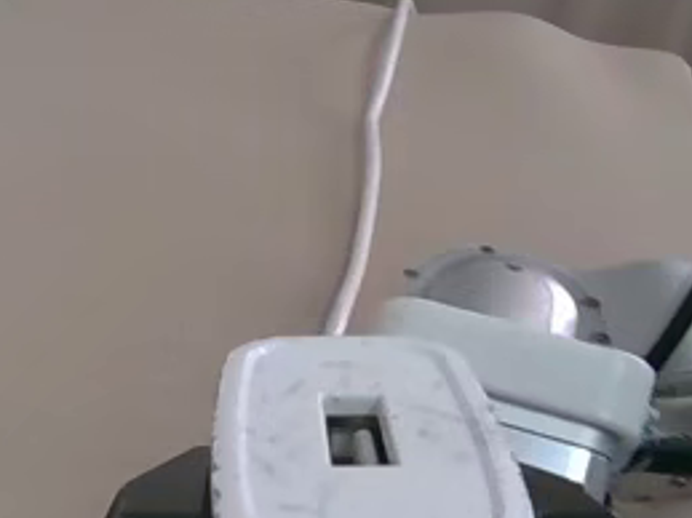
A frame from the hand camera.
At what distance from the camera does point <372, 263> appear? Roughly is fine.
Answer: 17 inches
What's the extra depth of point <645, 70> beyond point <623, 329>? Roughly is fine.
Answer: 16 inches
Point <423, 116> is less than 30 inches from camera, true?
Answer: yes
Given point <327, 297> and point <394, 420>, return the one farther from the camera.
Answer: point <327, 297>
Not the pixel distance, the real one: how far is point <394, 420> from point <623, 329>? Roughly is fine.
Answer: 9 inches
For this image, determine the depth of point <362, 391>. Roughly is fine.
Answer: 3 inches
Measure how far point <362, 391> and point <645, 70> are from each other. Roughly is fine.
Answer: 25 inches
